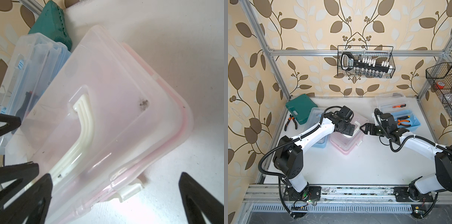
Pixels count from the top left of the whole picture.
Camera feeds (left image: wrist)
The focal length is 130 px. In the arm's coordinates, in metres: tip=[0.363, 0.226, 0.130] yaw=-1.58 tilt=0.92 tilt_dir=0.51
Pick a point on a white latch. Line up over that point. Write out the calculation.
White latch: at (130, 190)
Going straight down, the gripper lands at: (155, 167)
Error right in the image ≈ -0.041 m
Error up in the image ≈ -0.034 m
Image right, in the arm's axes = (cos(yaw), sin(yaw)) = (cos(-1.58), sin(-1.58)) = (-0.009, -1.000)
Image up, in the arm's axes = (-sin(yaw), cos(yaw)) = (1.000, -0.009)
Move = error right * image right + error up * image up = -0.041 * (-0.009, -1.000) + (-0.034) * (1.000, -0.009) = (-0.034, 0.041) m
New position = tip + move = (0.363, 0.226) + (-0.034, 0.041) = (0.329, 0.267) m
Length of the move = sqrt((-0.034)^2 + 0.041^2) = 0.053 m
Lined up before moving (within 0.02 m)? 0.053 >= 0.02, so no
